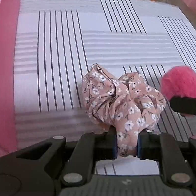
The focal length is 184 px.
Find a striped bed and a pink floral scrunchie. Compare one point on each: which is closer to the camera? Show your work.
Striped bed: pixel (79, 33), depth: about 28.6 cm
Pink floral scrunchie: pixel (121, 102), depth: about 13.3 cm
Compare the depths: 13.3 < 28.6
Closer to the camera: pink floral scrunchie
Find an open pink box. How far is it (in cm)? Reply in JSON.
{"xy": [0, 58], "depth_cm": 14.1}
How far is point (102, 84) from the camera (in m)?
0.150
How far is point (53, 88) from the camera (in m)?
0.219
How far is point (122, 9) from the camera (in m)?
0.359
